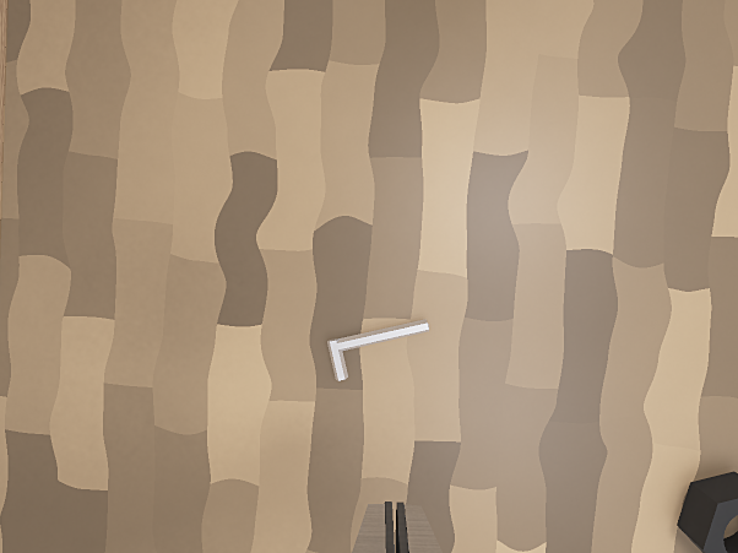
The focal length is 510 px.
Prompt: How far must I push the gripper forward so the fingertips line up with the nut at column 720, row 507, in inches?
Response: 3.6 in.

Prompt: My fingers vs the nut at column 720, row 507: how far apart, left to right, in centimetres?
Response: Right: 14.9 cm.

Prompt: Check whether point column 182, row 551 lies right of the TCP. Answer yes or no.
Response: No.

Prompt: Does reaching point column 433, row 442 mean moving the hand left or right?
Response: Right.

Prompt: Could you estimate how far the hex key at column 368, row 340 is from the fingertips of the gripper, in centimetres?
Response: 10.9 cm.

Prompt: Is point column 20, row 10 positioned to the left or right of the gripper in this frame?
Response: Left.

